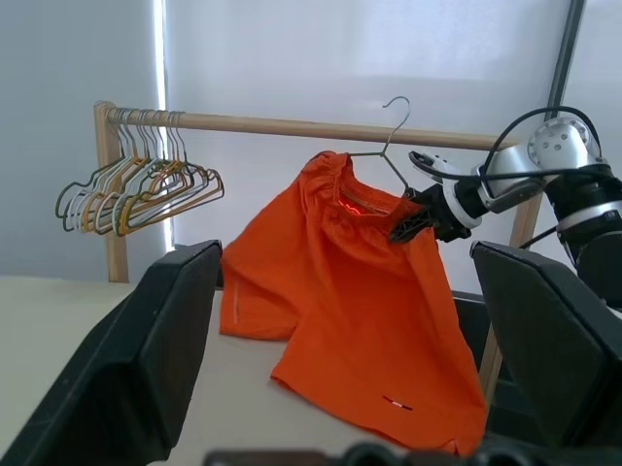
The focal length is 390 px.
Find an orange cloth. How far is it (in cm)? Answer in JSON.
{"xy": [379, 354], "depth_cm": 53.1}
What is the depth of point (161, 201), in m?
0.72
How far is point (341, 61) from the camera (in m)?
0.96
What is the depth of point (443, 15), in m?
0.90
